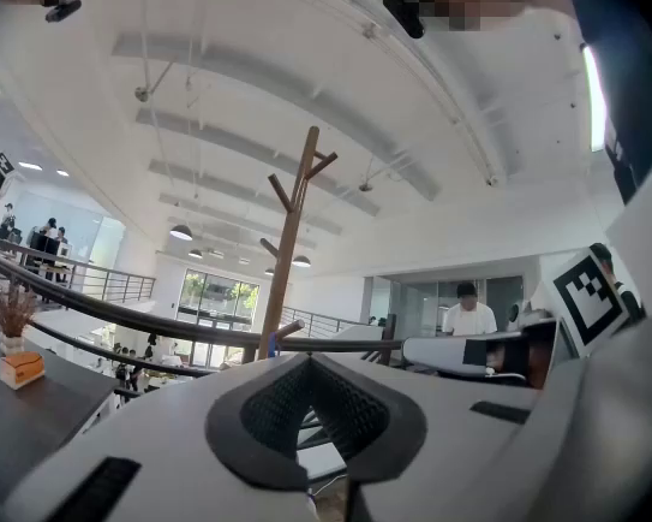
How far away from the viewer does the spot at (453, 238) sit (m)? Roughly is fine.

3.4

Along the viewing direction, how far away is the spot at (280, 288) (m)? Roughly is fine.

0.4

At what distance from the camera does the spot at (256, 298) appear (m)? Roughly is fine.

6.3

Can you measure the spot at (256, 298) to the spot at (354, 298) (m)? Roughly is fine.

3.6

Camera distance of the spot at (323, 225) (m)? Roughly is fine.

5.3

quick check: the spot at (354, 298) or the spot at (310, 244) closer to cam?

spot at (354, 298)

